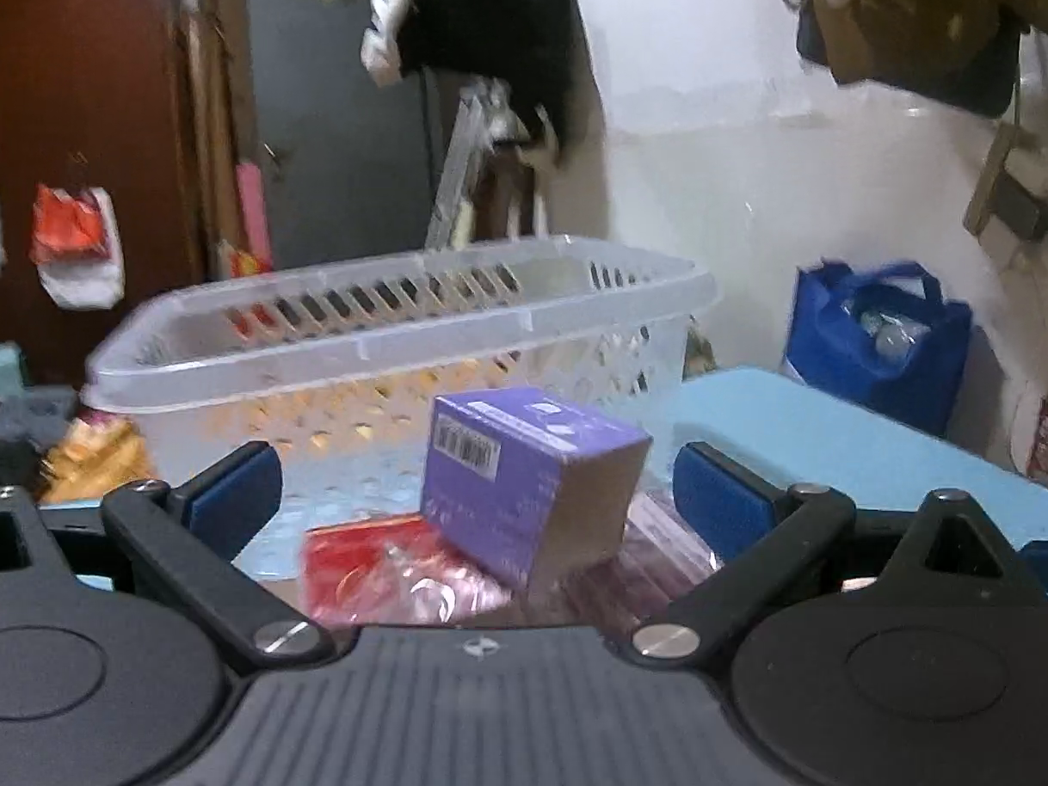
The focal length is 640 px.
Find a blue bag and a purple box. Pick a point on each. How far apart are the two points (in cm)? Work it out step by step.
Blue bag: pixel (830, 350), depth ≈ 67.8 cm
Purple box: pixel (529, 482), depth ≈ 14.9 cm
Offset across the image ≈ 41.0 cm
Depth offset = 67.8 - 14.9 = 52.9 cm
Total distance = √(offset across the image² + depth offset²) = √(41.0² + 52.9²) = 66.9 cm
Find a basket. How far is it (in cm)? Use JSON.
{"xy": [329, 365], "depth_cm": 22.7}
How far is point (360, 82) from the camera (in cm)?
268.1
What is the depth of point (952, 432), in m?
0.641
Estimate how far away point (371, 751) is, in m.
0.047
